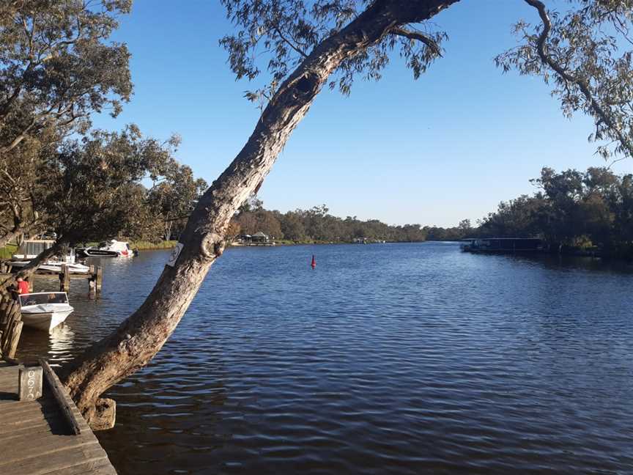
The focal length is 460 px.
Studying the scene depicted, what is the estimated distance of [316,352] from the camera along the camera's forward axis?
600 inches

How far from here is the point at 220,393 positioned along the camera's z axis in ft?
36.9

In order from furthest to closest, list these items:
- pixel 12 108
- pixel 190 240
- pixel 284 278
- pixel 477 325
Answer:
pixel 284 278 → pixel 477 325 → pixel 12 108 → pixel 190 240

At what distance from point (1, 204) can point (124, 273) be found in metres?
30.5

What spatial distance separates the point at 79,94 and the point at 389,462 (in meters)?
18.0

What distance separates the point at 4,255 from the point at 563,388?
47.0 m

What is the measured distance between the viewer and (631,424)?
32.1 feet

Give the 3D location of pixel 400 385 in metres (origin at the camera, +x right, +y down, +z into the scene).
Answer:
(2.17, 3.83, 11.87)

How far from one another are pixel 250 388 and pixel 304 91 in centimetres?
772

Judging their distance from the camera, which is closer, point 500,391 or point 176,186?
point 500,391

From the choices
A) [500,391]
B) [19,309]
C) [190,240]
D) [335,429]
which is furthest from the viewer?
[19,309]

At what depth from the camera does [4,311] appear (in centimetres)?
1382

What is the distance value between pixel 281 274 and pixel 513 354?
33907mm

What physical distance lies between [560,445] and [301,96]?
795 cm

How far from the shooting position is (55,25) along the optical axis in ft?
55.5

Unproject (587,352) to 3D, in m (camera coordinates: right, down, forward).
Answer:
(9.49, 4.02, 16.11)

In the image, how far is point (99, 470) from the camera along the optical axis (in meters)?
5.02

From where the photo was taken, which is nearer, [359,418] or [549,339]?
[359,418]

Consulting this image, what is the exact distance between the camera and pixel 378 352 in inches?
597

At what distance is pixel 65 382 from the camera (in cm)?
752

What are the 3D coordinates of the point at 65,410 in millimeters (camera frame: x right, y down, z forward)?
(-3478, 2402, 6371)

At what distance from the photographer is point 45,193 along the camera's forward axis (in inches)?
614
